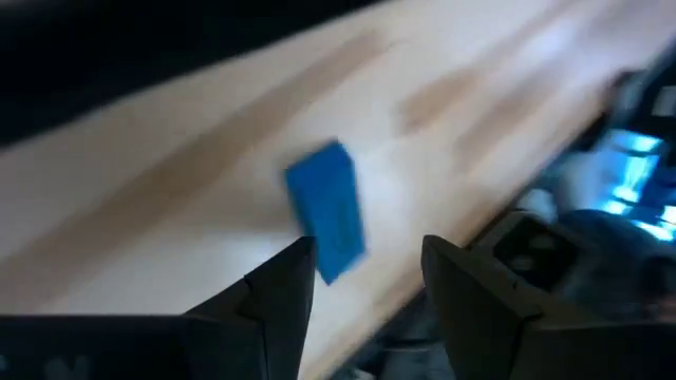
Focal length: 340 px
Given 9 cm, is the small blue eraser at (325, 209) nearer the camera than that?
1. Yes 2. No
2
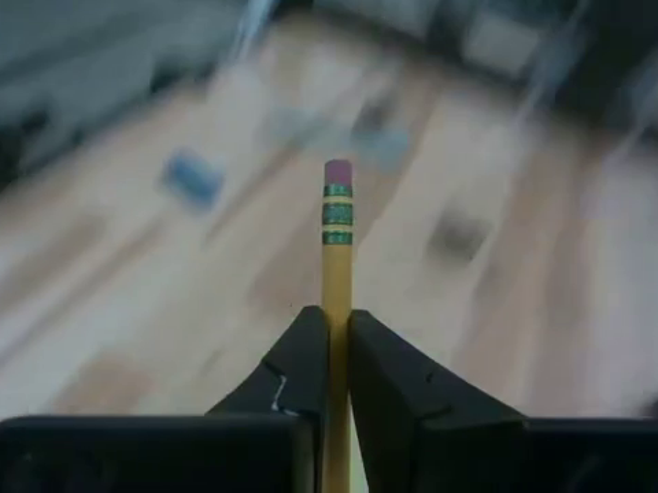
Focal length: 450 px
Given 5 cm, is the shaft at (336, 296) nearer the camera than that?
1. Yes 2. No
2
